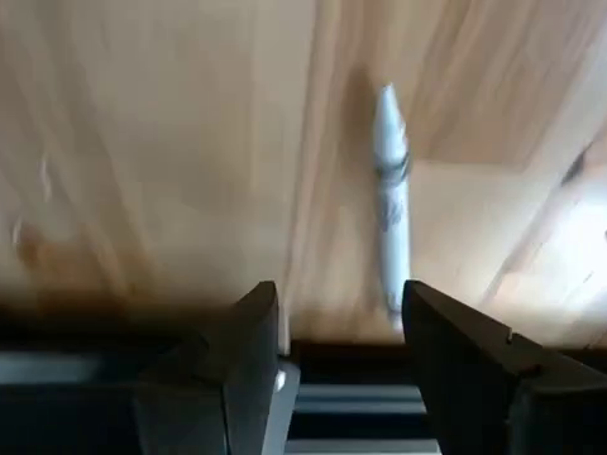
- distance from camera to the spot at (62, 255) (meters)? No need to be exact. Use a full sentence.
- The z-distance from the camera to the spot at (62, 255) is 0.13 m.
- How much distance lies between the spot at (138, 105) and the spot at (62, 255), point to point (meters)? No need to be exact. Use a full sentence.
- The 3D distance between the spot at (138, 105) and the spot at (62, 255) comes to 0.06 m.
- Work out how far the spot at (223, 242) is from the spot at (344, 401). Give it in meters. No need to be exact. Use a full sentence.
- Between the spot at (223, 242) and the spot at (344, 401), the distance is 0.09 m.
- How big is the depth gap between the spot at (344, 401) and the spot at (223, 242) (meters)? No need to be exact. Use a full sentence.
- Measured from the camera, the spot at (344, 401) sits behind the spot at (223, 242) by 0.04 m.
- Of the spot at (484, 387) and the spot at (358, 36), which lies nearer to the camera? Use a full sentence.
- Of the spot at (484, 387) and the spot at (358, 36), the lower depth value goes to the spot at (484, 387).
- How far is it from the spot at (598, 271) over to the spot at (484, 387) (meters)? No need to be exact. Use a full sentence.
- The real-world distance between the spot at (598, 271) and the spot at (484, 387) is approximately 0.11 m.
